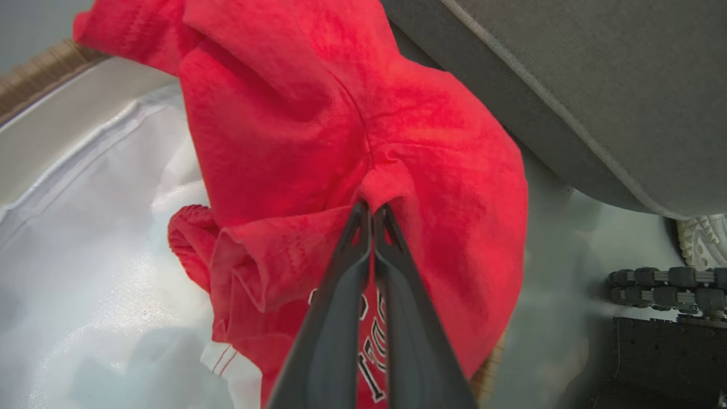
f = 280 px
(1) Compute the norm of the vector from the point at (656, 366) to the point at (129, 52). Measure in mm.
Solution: Approximately 485 millimetres.
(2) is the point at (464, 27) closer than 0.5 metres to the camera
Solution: Yep.
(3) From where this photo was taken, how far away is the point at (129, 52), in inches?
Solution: Approximately 4.1 inches.
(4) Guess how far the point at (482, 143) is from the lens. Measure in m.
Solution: Approximately 0.127 metres.
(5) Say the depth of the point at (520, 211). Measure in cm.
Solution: Approximately 13.0 centimetres.
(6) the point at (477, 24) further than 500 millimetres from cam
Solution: Nope.
